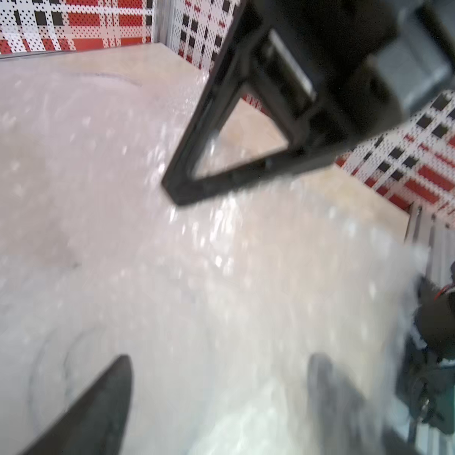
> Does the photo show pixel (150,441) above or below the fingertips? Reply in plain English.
Pixel (150,441) appears below the fingertips in the photo.
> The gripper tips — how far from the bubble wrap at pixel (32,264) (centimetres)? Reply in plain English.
Straight-line range from the fingertips to the bubble wrap: 24.1 cm.
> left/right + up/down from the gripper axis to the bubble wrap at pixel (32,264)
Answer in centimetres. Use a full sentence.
Move the gripper 18.3 cm to the left and 5.8 cm down.
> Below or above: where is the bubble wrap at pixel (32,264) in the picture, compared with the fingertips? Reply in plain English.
In the picture, the bubble wrap at pixel (32,264) is above the fingertips.
